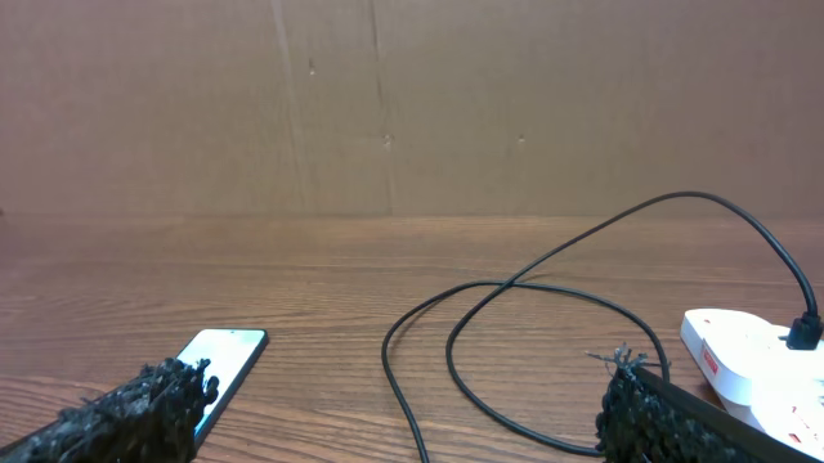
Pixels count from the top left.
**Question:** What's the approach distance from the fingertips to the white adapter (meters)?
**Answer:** 0.124 m

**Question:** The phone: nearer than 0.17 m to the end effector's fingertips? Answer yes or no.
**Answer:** No

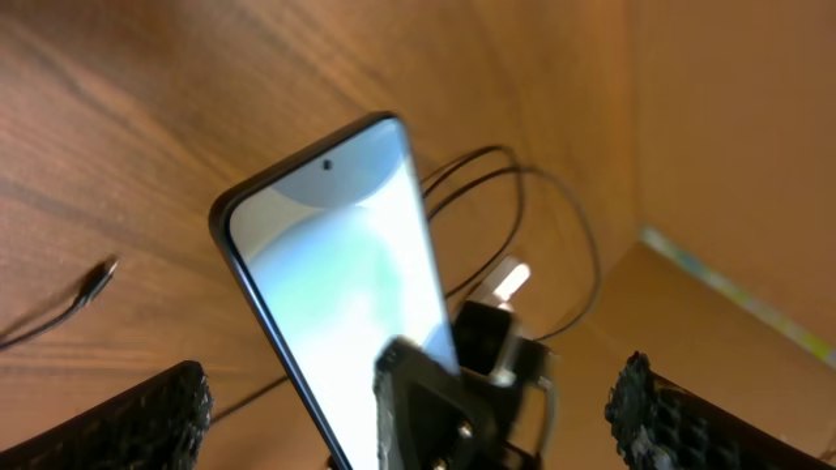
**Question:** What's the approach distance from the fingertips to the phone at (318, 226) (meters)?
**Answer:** 0.047 m

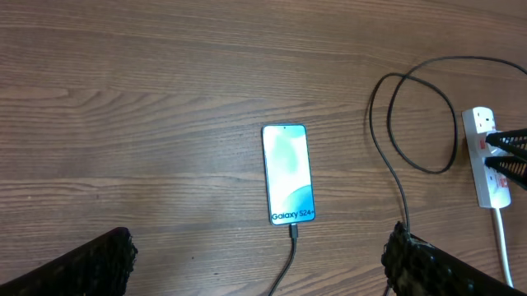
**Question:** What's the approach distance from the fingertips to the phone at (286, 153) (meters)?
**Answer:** 0.314 m

